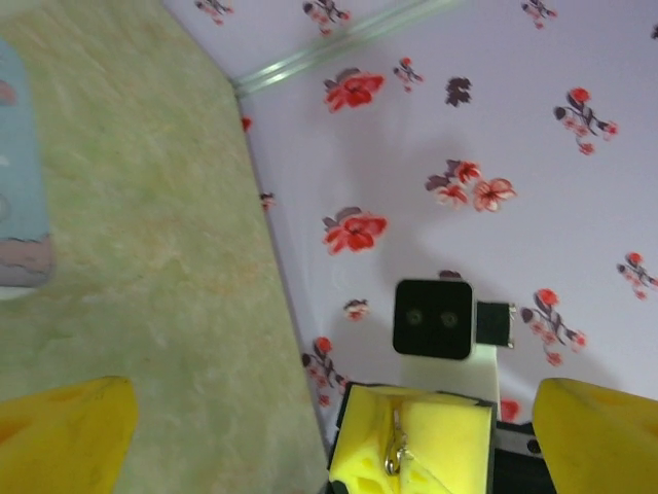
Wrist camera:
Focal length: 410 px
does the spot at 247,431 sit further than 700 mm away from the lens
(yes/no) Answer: no
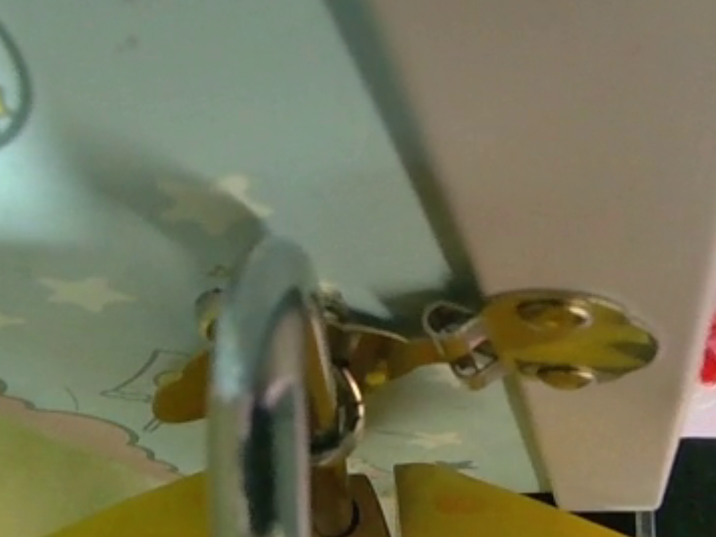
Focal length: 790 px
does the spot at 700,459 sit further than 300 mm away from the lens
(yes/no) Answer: no
